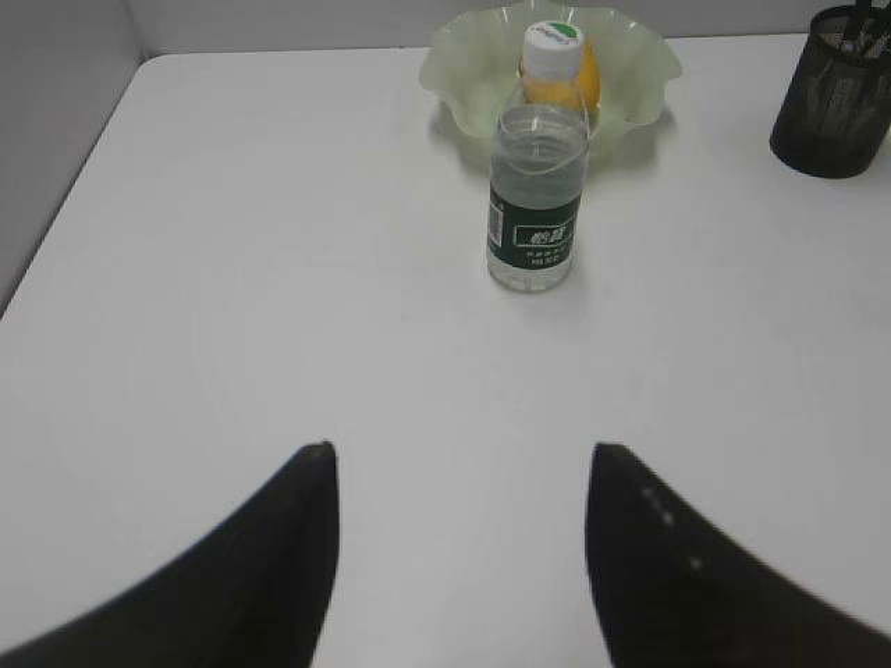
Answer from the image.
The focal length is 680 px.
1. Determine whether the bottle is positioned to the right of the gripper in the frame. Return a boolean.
true
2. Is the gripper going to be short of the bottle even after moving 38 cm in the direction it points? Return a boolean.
false
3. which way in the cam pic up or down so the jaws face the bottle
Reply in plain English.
Up, in the camera frame.
